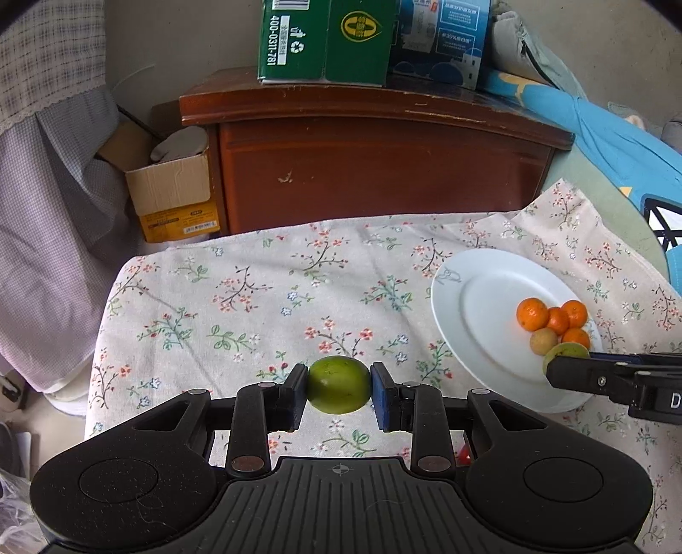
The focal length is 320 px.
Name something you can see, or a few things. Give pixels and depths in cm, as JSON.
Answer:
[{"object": "dark wooden cabinet", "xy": [375, 170], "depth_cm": 32.3}, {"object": "open cardboard box", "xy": [170, 187], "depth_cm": 38.0}, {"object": "plate", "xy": [481, 290], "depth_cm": 30.7}, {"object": "round green fruit", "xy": [338, 385], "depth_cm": 14.0}, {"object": "green carton", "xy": [323, 38], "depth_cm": 20.4}]

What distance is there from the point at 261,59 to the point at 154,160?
41.2 cm

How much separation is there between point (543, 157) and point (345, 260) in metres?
0.330

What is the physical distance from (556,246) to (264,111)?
0.423 m

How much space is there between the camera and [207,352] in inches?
9.26

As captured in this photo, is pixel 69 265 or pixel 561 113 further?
pixel 561 113

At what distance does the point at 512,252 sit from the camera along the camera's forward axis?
1.220 feet

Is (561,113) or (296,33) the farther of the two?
(561,113)

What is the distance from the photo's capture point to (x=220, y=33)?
0.446 m

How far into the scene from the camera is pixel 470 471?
0.055 metres

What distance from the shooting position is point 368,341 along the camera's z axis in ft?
0.841

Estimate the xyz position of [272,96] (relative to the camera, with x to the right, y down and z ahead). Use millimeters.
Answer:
(-59, -167, 226)

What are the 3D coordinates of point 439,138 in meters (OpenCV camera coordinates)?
(0.106, -0.171, 0.308)

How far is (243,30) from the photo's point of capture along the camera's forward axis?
0.455 meters

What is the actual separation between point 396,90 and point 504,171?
207 mm

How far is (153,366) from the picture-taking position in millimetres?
217

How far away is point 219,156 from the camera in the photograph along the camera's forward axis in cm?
27.3

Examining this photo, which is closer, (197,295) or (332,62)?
(332,62)
